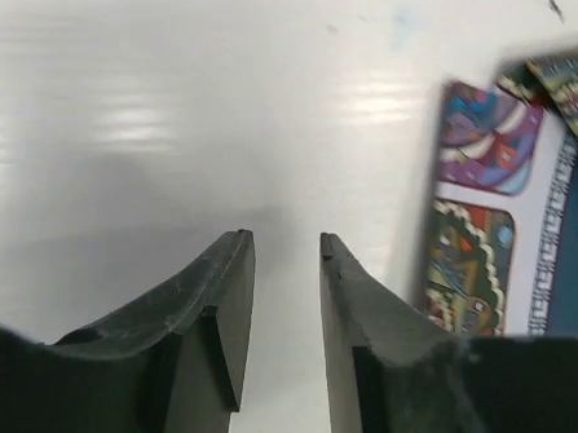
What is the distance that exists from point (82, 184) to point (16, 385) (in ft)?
0.402

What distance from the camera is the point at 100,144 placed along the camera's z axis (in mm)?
148

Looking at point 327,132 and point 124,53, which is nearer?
point 124,53

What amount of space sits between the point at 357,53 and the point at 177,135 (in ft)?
0.231

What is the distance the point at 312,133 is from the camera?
0.574 feet

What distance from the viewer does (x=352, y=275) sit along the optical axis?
0.105 metres

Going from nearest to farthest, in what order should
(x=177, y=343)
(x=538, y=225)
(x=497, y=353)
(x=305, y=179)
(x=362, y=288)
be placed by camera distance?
(x=497, y=353)
(x=177, y=343)
(x=362, y=288)
(x=305, y=179)
(x=538, y=225)

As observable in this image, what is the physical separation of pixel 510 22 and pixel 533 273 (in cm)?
11.0

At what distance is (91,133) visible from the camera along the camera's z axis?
0.481ft

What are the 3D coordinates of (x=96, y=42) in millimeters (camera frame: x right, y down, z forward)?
(-55, -50, 143)

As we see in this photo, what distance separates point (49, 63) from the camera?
13.9cm

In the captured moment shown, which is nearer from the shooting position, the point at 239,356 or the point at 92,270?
the point at 239,356

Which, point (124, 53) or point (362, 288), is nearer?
point (362, 288)

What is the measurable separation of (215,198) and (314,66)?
0.186ft

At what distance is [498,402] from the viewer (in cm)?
3.1

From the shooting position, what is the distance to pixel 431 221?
0.662 feet

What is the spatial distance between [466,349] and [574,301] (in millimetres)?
245

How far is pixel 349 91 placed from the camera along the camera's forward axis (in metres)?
0.178

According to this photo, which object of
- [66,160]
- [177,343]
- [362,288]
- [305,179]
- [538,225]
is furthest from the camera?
[538,225]

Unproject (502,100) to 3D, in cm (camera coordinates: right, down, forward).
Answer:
(8.7, -4.8, 20.2)

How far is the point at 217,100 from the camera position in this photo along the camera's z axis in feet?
0.524

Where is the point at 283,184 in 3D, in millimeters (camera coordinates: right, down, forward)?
(-2, -11, 174)

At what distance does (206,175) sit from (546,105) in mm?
155
